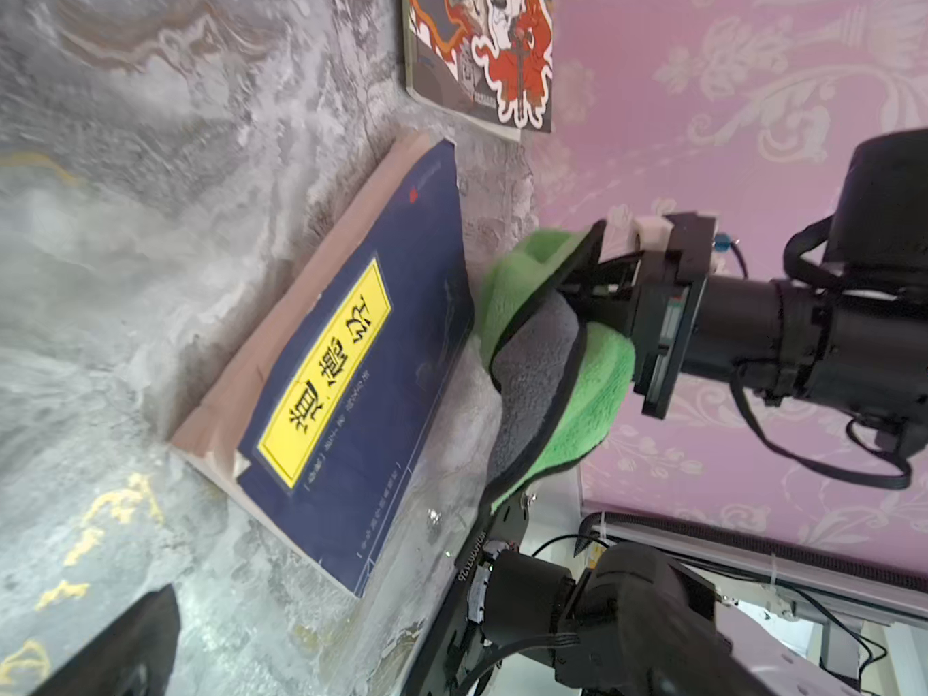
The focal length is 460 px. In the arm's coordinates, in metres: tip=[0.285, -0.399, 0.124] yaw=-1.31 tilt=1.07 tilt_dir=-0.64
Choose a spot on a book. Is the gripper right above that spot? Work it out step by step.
Book: at (306, 428)
Where the gripper would land: (147, 528)
Gap right in the image ~ 0.051 m
Gap up in the image ~ 0.030 m
Image right, in the arm's axes = (cos(yaw), sin(yaw)) = (cos(-1.31), sin(-1.31)) = (0.258, -0.966)
Image up, in the arm's axes = (-sin(yaw), cos(yaw)) = (0.966, 0.258)
Move = gap right * image right + gap up * image up = 0.051 * (0.258, -0.966) + 0.030 * (0.966, 0.258) = (0.042, -0.042) m
Target = tip + move = (0.285, -0.399) + (0.042, -0.042) = (0.327, -0.441) m
Distance to move = sqrt(0.042**2 + (-0.042)**2) = 0.059 m
Lined up (within 0.02 m)? 0.059 >= 0.02, so no
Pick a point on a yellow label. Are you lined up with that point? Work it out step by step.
Yellow label: at (320, 383)
Where the gripper would land: (147, 528)
Gap right in the image ~ 0.056 m
Gap up in the image ~ 0.047 m
Image right, in the arm's axes = (cos(yaw), sin(yaw)) = (cos(-1.31), sin(-1.31)) = (0.258, -0.966)
Image up, in the arm's axes = (-sin(yaw), cos(yaw)) = (0.966, 0.258)
Move = gap right * image right + gap up * image up = 0.056 * (0.258, -0.966) + 0.047 * (0.966, 0.258) = (0.060, -0.042) m
Target = tip + move = (0.285, -0.399) + (0.060, -0.042) = (0.345, -0.441) m
Distance to move = sqrt(0.060**2 + (-0.042)**2) = 0.073 m
Lined up (within 0.02 m)? 0.073 >= 0.02, so no
